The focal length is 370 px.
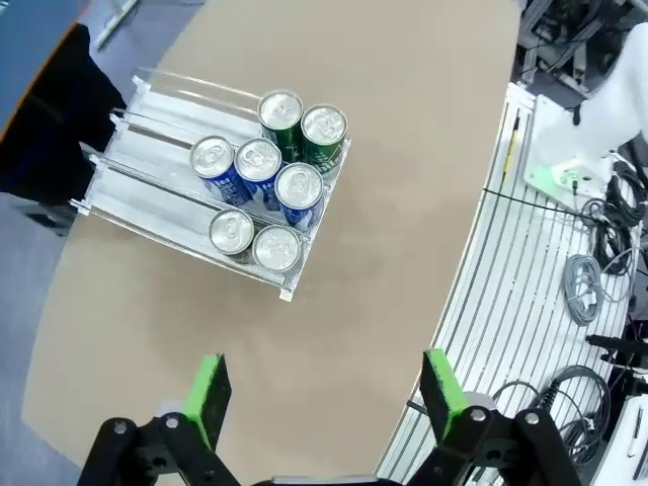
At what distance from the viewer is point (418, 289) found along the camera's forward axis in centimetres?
51.5

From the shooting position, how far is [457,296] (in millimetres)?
652

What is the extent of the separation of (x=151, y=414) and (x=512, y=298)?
680 mm

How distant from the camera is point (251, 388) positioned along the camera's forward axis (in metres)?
0.483

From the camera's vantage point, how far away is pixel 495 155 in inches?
27.44

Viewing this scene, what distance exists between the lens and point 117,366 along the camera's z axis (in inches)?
18.64

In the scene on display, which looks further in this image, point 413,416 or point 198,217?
point 413,416

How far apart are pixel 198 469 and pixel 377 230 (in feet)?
1.527

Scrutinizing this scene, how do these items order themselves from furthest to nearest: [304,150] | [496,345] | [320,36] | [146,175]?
[496,345] → [320,36] → [146,175] → [304,150]

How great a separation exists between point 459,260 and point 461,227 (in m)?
0.052

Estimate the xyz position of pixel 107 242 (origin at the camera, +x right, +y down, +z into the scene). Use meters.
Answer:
(-0.342, -0.004, 0.499)

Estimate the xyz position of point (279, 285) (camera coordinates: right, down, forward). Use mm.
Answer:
(-64, 56, 500)

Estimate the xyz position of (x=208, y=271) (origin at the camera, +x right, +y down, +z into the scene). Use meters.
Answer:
(-0.169, 0.039, 0.503)

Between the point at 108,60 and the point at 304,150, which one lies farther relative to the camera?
the point at 108,60

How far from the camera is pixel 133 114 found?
20.62 inches

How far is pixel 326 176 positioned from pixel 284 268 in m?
0.173

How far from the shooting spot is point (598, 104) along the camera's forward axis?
1.630 ft

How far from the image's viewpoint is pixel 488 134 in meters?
0.556

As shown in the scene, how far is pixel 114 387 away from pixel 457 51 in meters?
0.819

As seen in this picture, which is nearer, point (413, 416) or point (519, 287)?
point (413, 416)

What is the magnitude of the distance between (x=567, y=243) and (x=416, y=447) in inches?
20.91

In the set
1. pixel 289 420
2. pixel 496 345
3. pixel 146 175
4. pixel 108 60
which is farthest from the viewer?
pixel 108 60

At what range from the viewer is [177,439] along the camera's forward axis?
0.286ft
